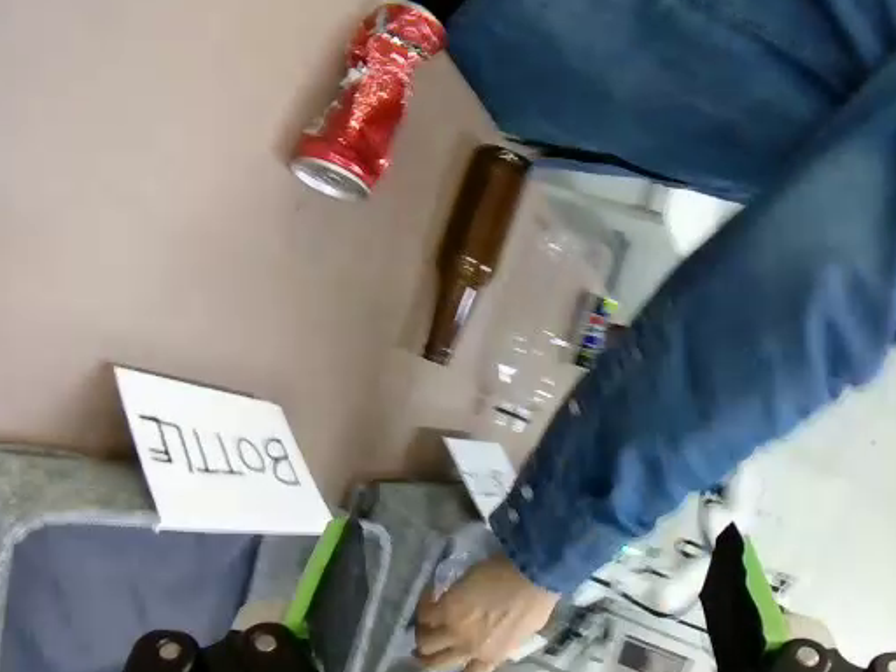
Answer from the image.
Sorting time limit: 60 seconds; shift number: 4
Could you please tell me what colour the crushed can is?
Red
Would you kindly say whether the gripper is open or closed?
The gripper is open.
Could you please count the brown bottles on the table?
One
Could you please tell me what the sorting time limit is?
60 seconds
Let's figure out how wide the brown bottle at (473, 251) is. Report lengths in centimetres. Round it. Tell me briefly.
I'd say 5 cm.
